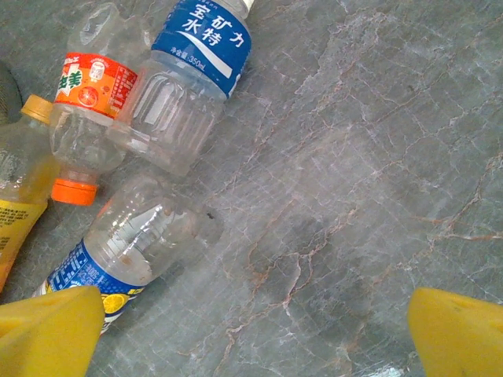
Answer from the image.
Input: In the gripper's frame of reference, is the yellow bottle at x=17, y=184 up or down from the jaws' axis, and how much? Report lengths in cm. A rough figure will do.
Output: down by 3
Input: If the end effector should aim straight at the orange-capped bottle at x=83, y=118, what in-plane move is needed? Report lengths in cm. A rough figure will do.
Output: left by 13, then up by 2
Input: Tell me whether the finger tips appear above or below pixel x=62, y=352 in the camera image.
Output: Above.
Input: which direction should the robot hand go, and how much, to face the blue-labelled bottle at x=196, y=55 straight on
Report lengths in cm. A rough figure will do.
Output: left by 4, then up by 6
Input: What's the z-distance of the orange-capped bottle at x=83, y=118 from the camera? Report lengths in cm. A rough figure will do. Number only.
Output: 22
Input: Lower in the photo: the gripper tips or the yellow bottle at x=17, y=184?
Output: The gripper tips.
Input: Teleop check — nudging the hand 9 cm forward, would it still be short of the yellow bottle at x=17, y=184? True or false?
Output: True.
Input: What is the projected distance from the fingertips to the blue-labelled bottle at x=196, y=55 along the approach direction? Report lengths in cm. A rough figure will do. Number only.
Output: 16
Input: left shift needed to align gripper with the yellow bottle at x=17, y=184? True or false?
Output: True.
